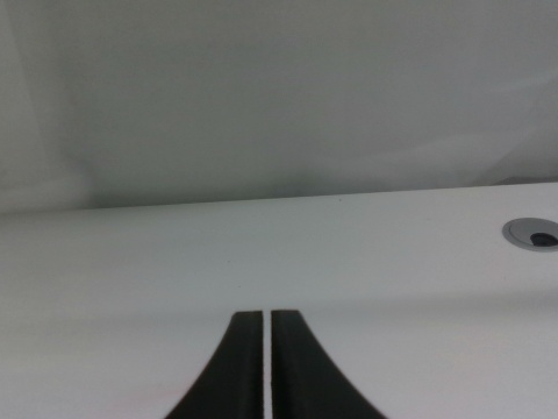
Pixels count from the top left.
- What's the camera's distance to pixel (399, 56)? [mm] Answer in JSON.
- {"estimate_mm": 536}
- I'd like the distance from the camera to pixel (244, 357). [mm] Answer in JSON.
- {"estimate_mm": 93}
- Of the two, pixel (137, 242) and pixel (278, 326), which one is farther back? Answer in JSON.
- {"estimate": "pixel (137, 242)"}
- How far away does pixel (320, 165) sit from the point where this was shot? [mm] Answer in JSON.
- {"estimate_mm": 593}
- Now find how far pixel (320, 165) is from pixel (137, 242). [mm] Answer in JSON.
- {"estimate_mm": 218}
